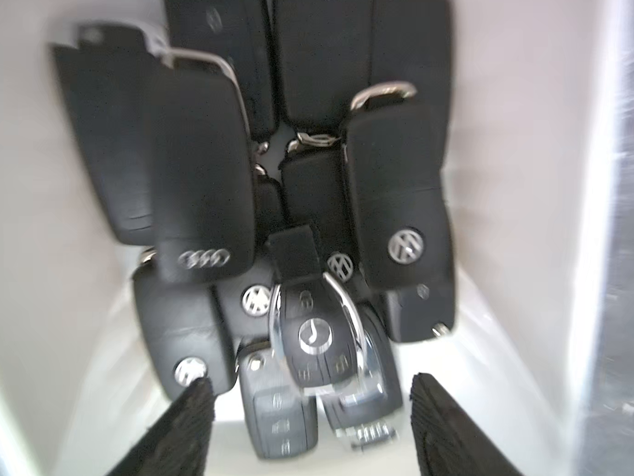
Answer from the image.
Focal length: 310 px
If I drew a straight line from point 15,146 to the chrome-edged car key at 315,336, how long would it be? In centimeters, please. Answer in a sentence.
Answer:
I get 11.5 cm.
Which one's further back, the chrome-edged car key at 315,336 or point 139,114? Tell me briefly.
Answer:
The chrome-edged car key at 315,336, by depth.
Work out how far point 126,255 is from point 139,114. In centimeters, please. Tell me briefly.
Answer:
Just about 5.4 cm.
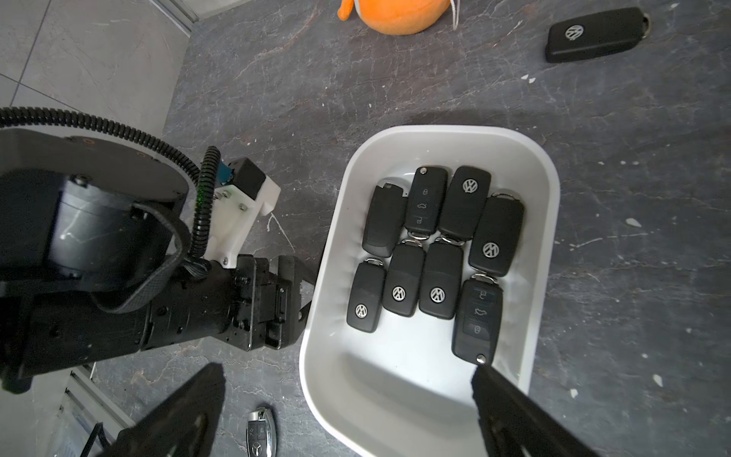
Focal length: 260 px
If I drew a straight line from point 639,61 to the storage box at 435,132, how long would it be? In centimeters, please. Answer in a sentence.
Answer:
I get 18.4 cm.
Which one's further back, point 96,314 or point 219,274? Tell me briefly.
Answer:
Point 219,274, by depth.
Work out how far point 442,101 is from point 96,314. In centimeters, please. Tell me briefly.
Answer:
Just about 32.8 cm.
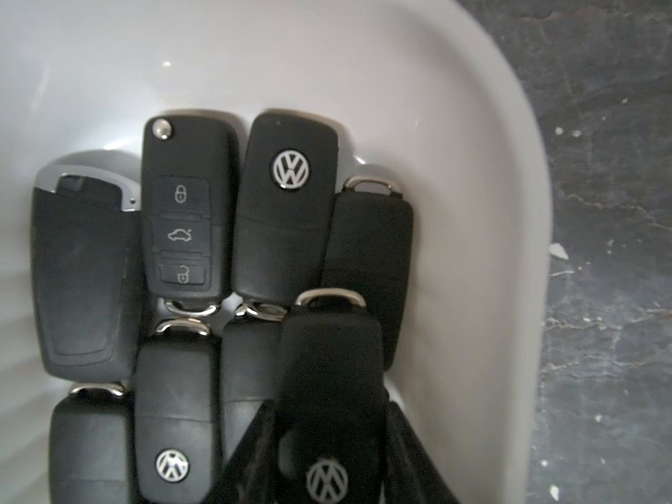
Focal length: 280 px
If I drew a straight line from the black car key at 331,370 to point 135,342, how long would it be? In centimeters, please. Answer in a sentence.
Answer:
I get 7.7 cm.
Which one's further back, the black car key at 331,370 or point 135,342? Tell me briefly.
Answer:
Point 135,342, by depth.
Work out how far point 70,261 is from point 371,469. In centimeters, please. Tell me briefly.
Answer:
Just about 11.9 cm.
